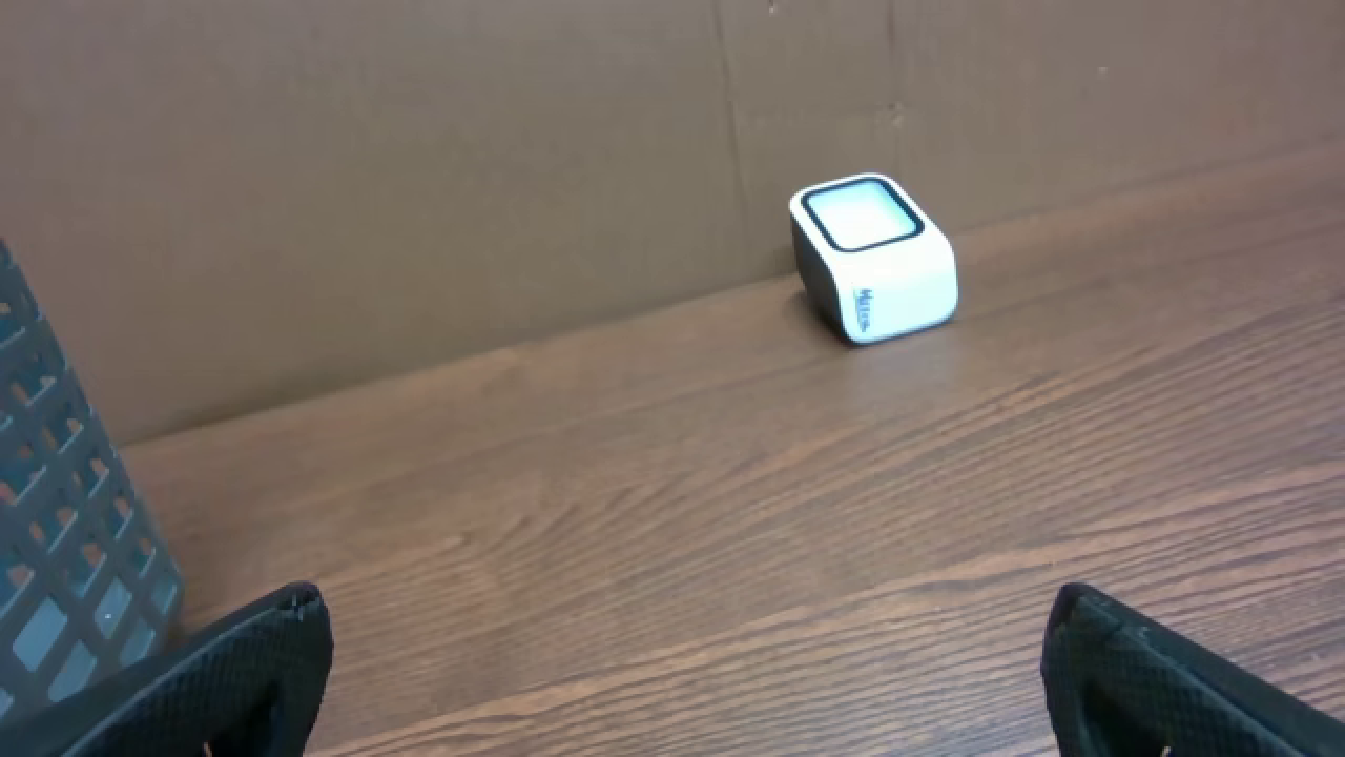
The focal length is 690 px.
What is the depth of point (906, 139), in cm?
60.9
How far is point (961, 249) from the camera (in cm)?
61.3
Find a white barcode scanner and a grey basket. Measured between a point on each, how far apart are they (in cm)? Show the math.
White barcode scanner: pixel (871, 244), depth ≈ 49.1 cm
Grey basket: pixel (91, 581), depth ≈ 28.0 cm
Difference across the image ≈ 42.4 cm
Depth difference = 49.1 - 28.0 = 21.1 cm
Distance = √(difference across the image² + depth difference²) = √(42.4² + 21.1²) = 47.4 cm
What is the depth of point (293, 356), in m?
0.617
